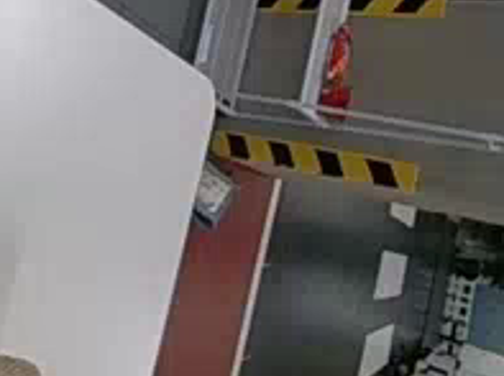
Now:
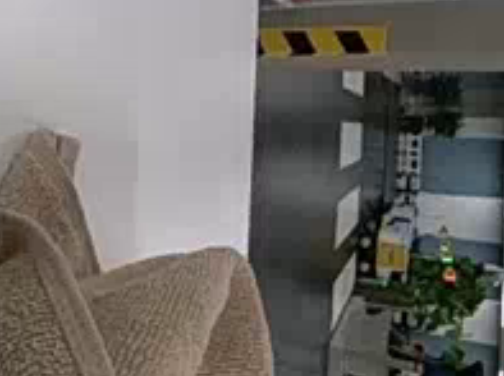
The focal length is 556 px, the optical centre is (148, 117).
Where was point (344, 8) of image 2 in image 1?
[377, 139]
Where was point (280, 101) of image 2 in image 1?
[313, 215]
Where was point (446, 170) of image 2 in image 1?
[499, 326]
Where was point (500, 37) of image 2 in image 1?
out of view
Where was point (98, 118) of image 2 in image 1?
out of view
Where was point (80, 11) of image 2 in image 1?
out of view
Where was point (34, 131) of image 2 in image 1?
out of view
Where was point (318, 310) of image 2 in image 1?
out of view
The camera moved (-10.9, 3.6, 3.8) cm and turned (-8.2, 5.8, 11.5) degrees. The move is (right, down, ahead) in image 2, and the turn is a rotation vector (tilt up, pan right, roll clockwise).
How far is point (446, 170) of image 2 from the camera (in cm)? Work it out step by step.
Same point in image 1: (499, 326)
Lens distortion: small
With the camera's turn undone = (499, 326) rotated by (8.2, -5.8, -11.5) degrees = (439, 169)
Shift in x = 439 − 446 = -7 px, too small to triangulate
Depth by eye ≈ 1129.0 cm
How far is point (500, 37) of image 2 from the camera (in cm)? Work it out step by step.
Same point in image 1: out of view, so can't triangulate
Depth by eye ≈ 179.0 cm
